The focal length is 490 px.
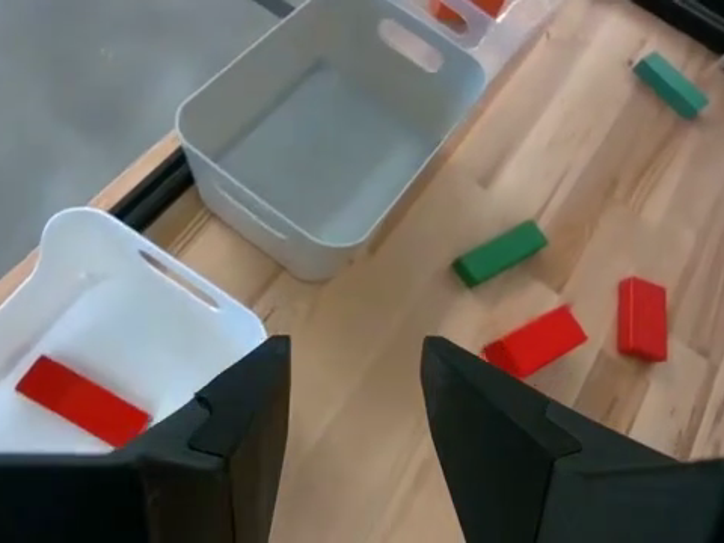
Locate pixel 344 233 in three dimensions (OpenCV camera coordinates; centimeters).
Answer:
(-1.4, -2.8, 36.3)

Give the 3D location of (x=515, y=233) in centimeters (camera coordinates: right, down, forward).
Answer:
(11.7, -3.0, 38.7)

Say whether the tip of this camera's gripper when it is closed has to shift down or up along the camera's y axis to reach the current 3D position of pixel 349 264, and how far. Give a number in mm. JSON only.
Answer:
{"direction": "up", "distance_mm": 25}

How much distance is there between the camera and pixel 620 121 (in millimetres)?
483

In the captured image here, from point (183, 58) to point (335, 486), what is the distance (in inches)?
57.54

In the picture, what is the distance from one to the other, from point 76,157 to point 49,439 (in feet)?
3.904

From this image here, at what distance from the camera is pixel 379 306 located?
0.350 metres

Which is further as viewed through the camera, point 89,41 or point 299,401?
point 89,41

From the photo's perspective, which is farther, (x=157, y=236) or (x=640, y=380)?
(x=640, y=380)

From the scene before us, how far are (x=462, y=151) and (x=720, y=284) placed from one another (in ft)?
0.792

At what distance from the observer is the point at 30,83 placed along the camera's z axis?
1.282 m

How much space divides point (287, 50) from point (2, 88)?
4.413 feet

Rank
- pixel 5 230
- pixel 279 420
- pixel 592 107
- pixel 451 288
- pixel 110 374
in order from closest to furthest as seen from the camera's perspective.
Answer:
pixel 279 420
pixel 110 374
pixel 451 288
pixel 592 107
pixel 5 230

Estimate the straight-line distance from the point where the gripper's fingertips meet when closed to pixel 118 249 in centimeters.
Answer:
21.9

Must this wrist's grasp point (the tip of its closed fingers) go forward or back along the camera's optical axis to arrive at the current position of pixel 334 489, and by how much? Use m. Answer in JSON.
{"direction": "forward", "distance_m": 0.185}

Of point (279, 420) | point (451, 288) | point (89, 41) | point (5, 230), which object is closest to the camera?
point (279, 420)

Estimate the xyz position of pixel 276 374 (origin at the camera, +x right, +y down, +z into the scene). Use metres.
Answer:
(-0.015, 0.018, 0.083)

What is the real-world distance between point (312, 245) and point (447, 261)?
13.2cm

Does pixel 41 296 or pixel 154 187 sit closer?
pixel 41 296

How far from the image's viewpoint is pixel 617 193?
446 millimetres

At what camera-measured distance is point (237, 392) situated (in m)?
0.074

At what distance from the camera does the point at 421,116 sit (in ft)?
1.347

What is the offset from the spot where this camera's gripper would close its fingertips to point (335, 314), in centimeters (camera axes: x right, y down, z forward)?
(-1.9, 1.0, 23.1)

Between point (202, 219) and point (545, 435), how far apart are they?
0.317m

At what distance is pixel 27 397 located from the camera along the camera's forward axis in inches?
10.41

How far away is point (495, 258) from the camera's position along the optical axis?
375mm

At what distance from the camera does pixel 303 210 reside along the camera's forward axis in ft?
1.198
